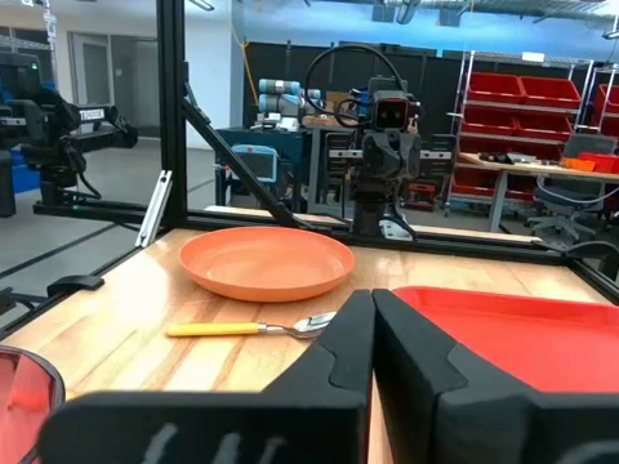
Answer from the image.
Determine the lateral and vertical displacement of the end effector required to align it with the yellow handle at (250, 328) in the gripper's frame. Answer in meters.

0.092 left; 0.198 down

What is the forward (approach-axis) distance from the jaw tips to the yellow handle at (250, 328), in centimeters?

28.8

